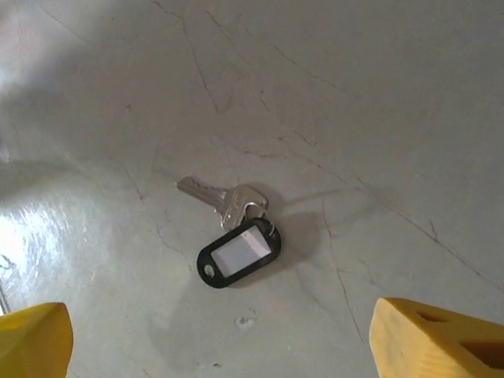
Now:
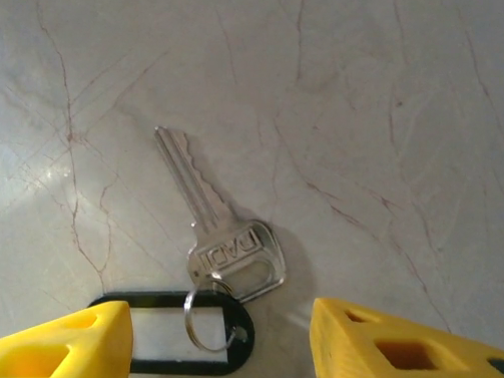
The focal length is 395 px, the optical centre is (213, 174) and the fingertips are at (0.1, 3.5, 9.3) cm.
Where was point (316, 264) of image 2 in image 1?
[271, 185]
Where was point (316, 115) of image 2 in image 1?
[231, 120]
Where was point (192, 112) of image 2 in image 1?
[183, 153]
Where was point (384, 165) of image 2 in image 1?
[271, 122]
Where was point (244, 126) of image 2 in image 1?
[206, 144]
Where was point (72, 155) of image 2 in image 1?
[146, 205]
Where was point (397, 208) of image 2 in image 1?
[286, 137]
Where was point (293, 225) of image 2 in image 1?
[248, 175]
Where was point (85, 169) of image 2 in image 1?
[154, 208]
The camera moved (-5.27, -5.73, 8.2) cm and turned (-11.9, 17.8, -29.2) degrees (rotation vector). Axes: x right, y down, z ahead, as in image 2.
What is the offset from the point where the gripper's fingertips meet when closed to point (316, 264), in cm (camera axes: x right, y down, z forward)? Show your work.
In image 1: (271, 185)
Lens distortion: small
Without the rotation = (271, 185) rotated by (11.9, -17.8, 29.2) degrees = (160, 101)
Parallax in y = 101 − 264 = -163 px
Pixels from centre = 101 − 174 = -73 px
Depth = (focal length × move down − pixels from centre × move ahead) / parallax = (395 × (-5.73) − (-73) × 8.2) / (-163) = (-2263.35 − (-598.6)) / (-163) = -1664.75 / (-163) = 10.2 cm
Right of the camera = (x − centre x) × depth / focal length = (316 − 213) × 10.2 / 395 = 2.7 cm
Down from the camera = (y − centre y) × depth / focal length = (264 − 174) × 10.2 / 395 = 2.3 cm
Offset = (right, down, depth) − fingertips = (2.7, 2.3, 10.2) − (0.1, 3.5, 9.3) = (2.6, -1.2, 0.9) cm
If I closed now, would that point be between the fingertips? maybe
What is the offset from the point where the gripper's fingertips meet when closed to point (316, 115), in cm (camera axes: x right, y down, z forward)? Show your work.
In image 1: (231, 120)
Lens distortion: small
Without the rotation = (231, 120) rotated by (11.9, -17.8, 29.2) degrees = (157, 18)
Parallax in x = 157 − 316 = -159 px
Pixels from centre = 157 − 213 = -56 px
Depth = (focal length × move right − pixels from centre × move ahead) / parallax = (395 × (-5.27) − (-56) × 8.2) / (-159) = (-2081.65 − (-459.2)) / (-159) = -1622.45 / (-159) = 10.2 cm
Right of the camera = (x − centre x) × depth / focal length = (316 − 213) × 10.2 / 395 = 2.7 cm
Down from the camera = (y − centre y) × depth / focal length = (115 − 174) × 10.2 / 395 = -1.5 cm
Offset = (right, down, depth) − fingertips = (2.7, -1.5, 10.2) − (0.1, 3.5, 9.3) = (2.6, -5.0, 0.9) cm
If I closed now, would that point be between the fingertips? no
